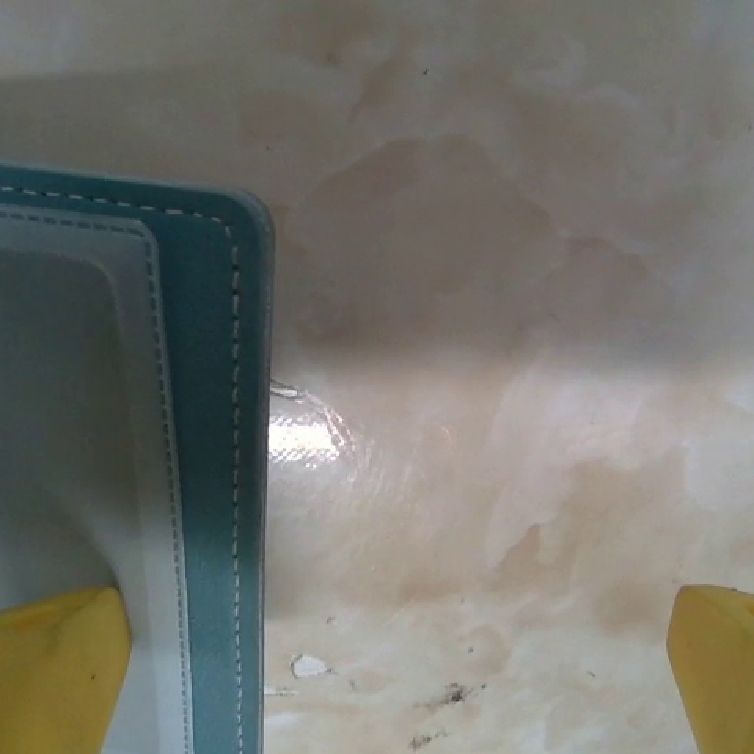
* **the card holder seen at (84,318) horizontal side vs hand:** Left.
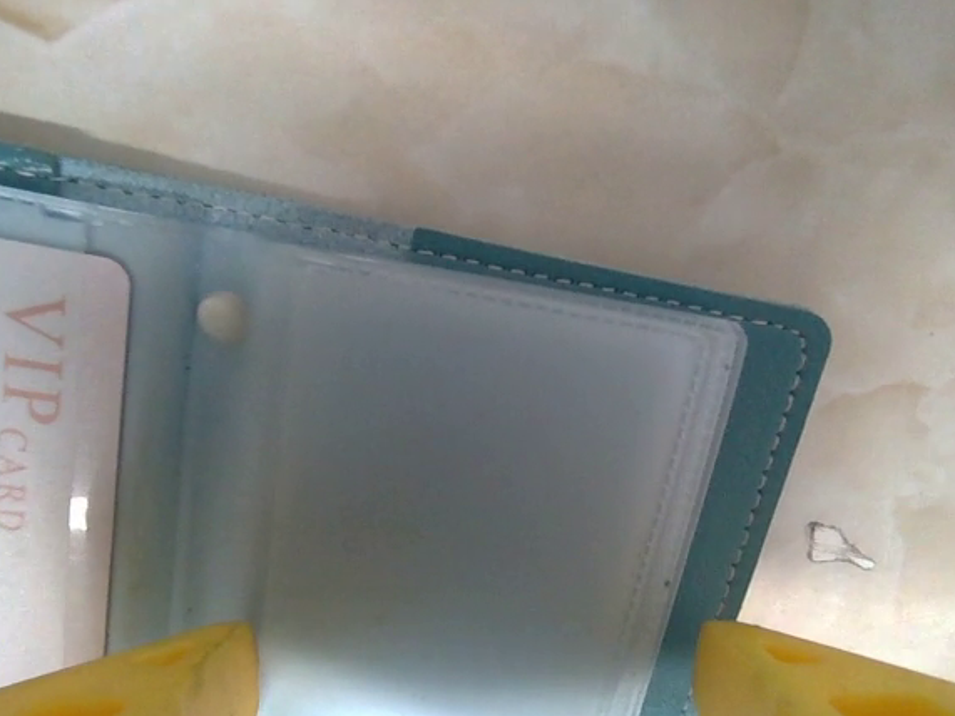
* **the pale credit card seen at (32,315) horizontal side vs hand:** Left.
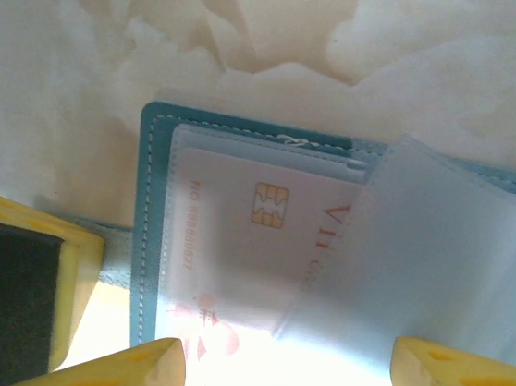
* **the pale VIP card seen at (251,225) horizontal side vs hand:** Left.
